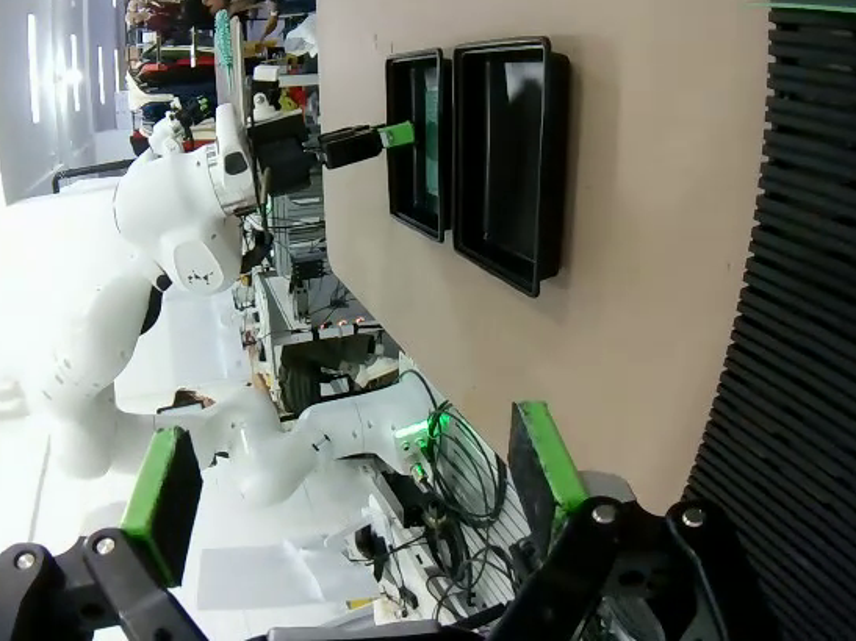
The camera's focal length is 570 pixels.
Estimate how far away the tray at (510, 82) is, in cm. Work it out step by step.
Real span ≈ 19.2 cm
Opposite edges: (510, 39), (512, 285)
Span in pixels = √((512 − 510)² + (285 − 39)²) = 246 px
Distance from the camera = focal length × real span ÷ span in pixels = 570 × 19.2 ÷ 246 = 44.5 cm
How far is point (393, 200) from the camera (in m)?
0.662
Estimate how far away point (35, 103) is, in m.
4.308
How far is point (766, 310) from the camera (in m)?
0.230
